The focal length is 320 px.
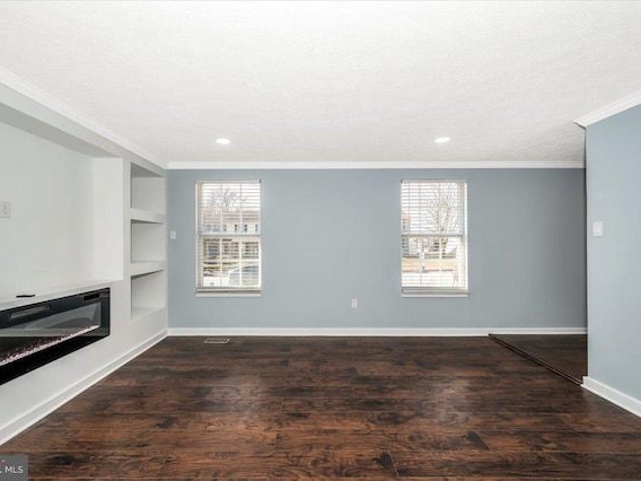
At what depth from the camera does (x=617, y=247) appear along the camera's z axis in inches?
106

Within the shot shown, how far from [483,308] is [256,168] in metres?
3.79

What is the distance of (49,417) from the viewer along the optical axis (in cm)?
236

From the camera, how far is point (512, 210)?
458cm

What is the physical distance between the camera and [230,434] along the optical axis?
7.14 feet

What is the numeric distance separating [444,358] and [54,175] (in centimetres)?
445

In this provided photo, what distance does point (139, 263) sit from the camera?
3.86m

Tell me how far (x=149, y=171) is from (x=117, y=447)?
3130 mm

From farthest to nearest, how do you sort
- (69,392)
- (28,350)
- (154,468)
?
(69,392) → (28,350) → (154,468)

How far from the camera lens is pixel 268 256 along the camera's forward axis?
449cm

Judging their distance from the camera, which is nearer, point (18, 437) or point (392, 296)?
point (18, 437)

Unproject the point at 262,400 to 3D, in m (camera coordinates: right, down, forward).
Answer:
(-0.49, 1.34, 2.63)

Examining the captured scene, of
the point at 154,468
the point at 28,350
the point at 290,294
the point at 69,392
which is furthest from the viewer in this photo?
the point at 290,294

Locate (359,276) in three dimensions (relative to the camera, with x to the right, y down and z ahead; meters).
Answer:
(0.55, 0.51, 4.53)

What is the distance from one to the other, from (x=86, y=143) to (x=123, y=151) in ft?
1.68

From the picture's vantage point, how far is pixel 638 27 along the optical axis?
1697 mm

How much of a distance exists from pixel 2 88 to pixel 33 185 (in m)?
0.92

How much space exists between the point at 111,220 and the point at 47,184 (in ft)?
2.15

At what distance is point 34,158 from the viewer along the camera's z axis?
267 cm

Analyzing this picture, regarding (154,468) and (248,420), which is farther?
(248,420)

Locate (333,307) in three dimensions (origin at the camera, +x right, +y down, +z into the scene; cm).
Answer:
(18, 96, 451)

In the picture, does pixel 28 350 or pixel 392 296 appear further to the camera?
pixel 392 296

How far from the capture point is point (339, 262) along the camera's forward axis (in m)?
4.53
